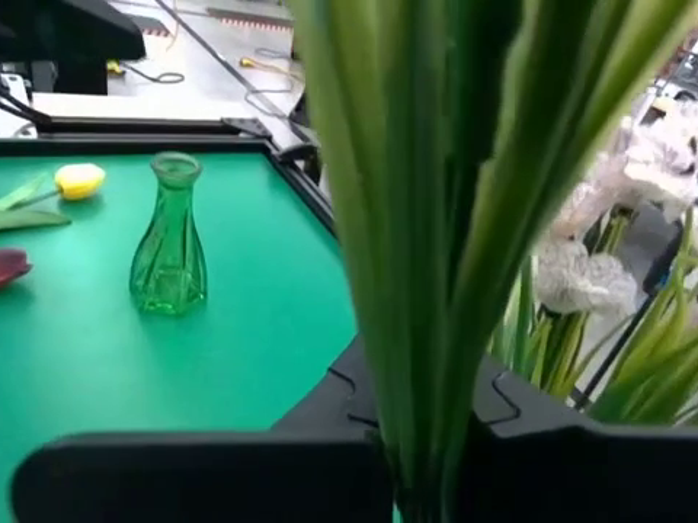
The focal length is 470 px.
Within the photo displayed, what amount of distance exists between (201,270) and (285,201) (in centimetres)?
21.9

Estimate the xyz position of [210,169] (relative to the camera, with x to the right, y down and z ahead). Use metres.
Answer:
(-0.183, -0.122, 0.617)

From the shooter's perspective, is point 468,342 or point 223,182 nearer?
point 468,342

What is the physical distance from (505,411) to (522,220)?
2.6 cm

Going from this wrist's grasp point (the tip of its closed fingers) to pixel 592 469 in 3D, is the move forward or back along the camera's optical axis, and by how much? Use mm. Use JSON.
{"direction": "back", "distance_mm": 71}

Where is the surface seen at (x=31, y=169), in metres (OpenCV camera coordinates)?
(-0.346, -0.100, 0.506)

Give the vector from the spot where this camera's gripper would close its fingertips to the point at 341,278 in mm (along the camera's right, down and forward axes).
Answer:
(-20, 0, 397)

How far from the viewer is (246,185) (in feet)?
1.996

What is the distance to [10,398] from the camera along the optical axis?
307 millimetres

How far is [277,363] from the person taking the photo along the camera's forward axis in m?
0.390

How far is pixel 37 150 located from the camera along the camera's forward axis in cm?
52.5

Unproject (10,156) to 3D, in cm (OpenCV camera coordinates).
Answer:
(-37.3, -11.6, 51.3)

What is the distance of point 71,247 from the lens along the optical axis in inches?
17.04

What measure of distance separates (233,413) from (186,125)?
462mm

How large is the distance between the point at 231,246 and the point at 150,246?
132mm

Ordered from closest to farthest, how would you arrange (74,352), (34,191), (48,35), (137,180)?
(48,35) < (74,352) < (34,191) < (137,180)

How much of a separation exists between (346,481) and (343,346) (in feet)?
1.304

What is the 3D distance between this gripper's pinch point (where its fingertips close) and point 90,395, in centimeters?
29.5

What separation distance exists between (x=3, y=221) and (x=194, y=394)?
0.249 metres

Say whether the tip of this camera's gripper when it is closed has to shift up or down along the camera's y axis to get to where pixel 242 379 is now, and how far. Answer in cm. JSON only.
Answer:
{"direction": "down", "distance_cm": 7.5}

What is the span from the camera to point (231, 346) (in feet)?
1.285

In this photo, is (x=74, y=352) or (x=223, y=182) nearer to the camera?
(x=74, y=352)

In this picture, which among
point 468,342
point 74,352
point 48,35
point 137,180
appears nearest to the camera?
point 468,342

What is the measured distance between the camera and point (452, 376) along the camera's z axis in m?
0.065

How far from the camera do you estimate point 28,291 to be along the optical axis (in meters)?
0.379

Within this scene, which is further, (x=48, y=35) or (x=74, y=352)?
(x=74, y=352)

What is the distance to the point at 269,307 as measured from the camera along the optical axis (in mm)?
442
